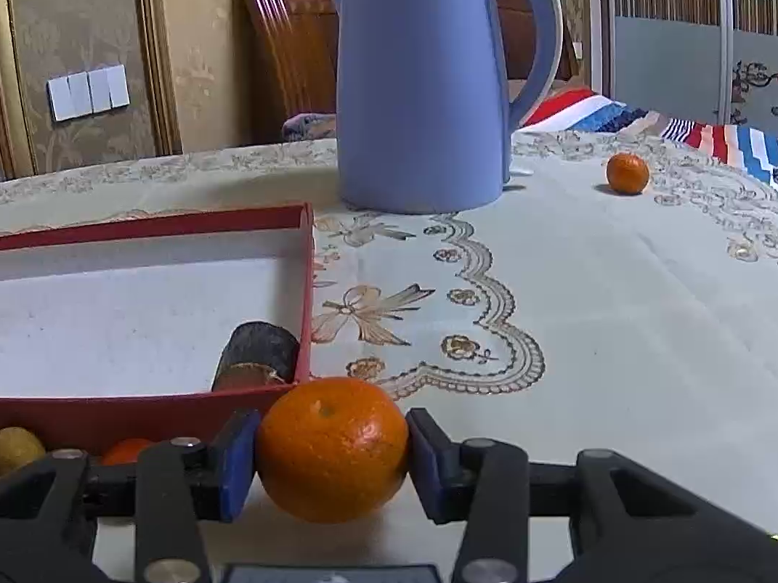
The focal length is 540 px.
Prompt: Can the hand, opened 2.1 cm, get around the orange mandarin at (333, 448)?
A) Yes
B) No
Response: B

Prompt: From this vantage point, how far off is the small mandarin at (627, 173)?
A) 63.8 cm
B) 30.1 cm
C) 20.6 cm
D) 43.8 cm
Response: D

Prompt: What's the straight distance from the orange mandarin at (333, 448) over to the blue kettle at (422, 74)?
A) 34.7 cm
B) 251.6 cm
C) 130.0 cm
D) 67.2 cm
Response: A

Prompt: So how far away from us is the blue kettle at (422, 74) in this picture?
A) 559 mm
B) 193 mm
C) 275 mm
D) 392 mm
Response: D

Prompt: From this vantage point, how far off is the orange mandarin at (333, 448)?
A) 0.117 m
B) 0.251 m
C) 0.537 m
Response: A

